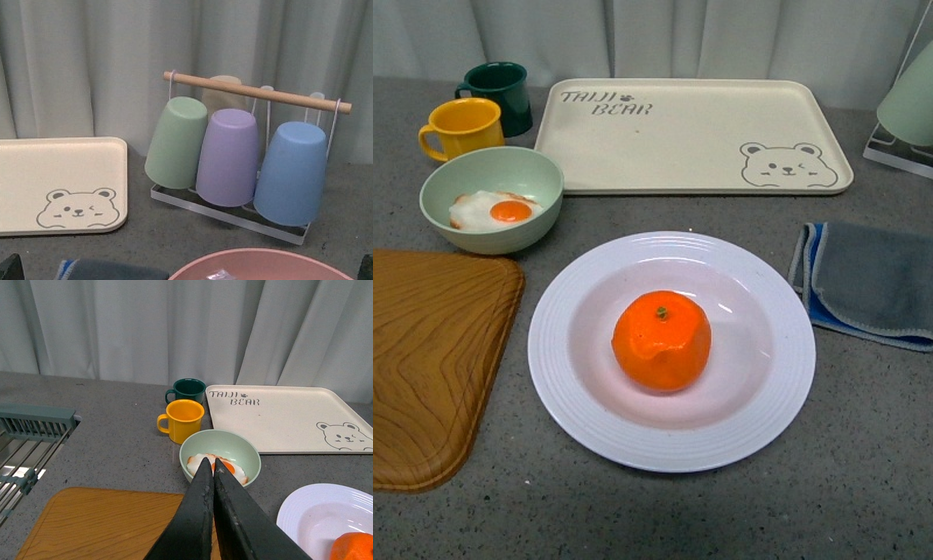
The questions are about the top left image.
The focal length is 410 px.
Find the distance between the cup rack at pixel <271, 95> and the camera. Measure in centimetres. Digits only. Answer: 55.1
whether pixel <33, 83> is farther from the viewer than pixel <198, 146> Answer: Yes
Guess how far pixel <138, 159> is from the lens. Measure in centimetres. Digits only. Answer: 73.1
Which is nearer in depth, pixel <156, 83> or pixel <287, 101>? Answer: pixel <287, 101>
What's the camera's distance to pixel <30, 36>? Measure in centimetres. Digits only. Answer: 63.2
